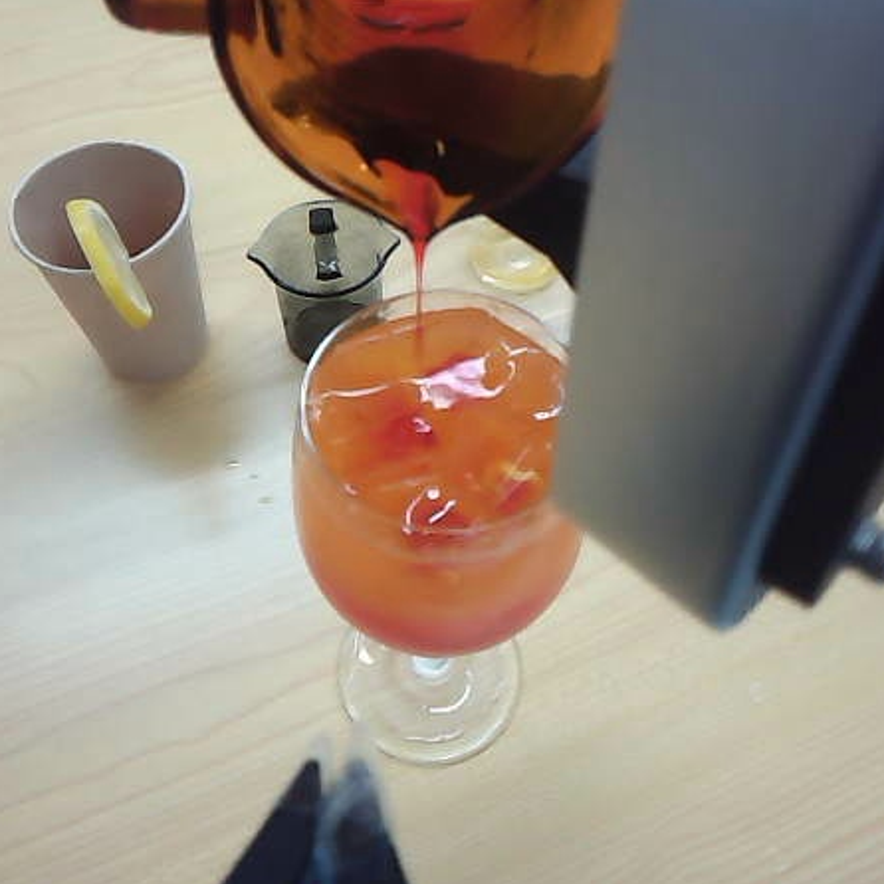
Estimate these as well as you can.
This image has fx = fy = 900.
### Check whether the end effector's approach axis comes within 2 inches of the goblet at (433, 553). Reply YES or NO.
YES

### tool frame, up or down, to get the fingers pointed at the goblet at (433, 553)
down

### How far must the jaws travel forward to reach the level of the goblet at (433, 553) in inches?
3.4 inches

